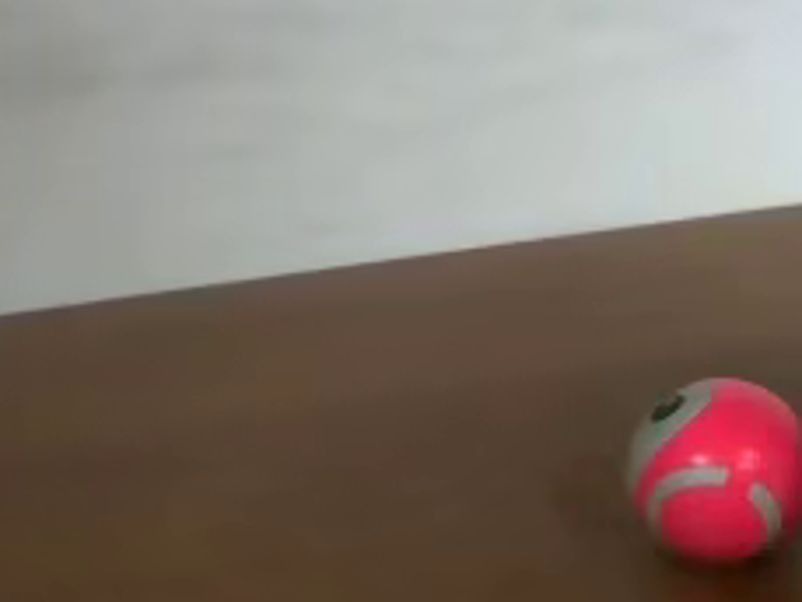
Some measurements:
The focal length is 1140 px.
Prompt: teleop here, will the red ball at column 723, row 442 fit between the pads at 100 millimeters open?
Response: yes

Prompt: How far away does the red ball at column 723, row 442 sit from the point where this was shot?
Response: 350 millimeters

